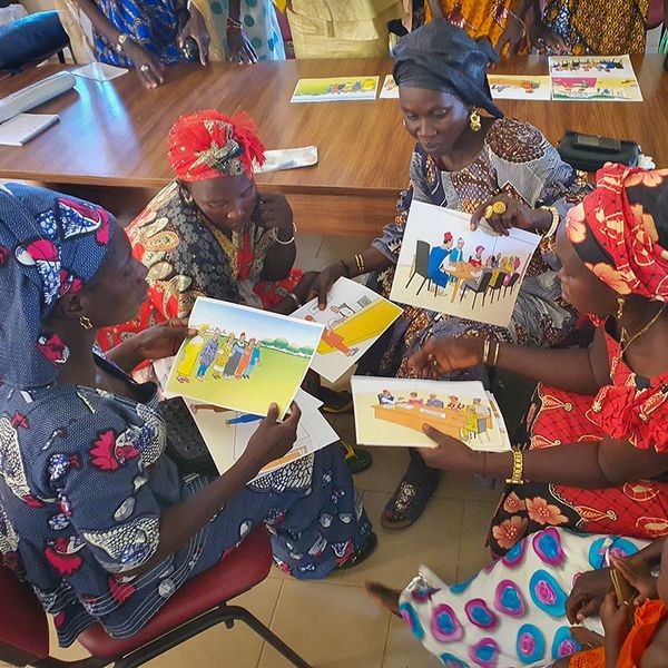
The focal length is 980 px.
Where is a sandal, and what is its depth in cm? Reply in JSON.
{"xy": [406, 503], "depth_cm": 247.9}
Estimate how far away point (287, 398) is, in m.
1.93
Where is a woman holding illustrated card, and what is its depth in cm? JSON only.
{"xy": [472, 188], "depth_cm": 227.4}
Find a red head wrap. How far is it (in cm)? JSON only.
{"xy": [214, 146], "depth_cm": 212.4}
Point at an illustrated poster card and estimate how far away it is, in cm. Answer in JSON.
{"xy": [425, 408], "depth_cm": 199.0}
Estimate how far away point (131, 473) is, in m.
1.67
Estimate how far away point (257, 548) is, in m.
1.95
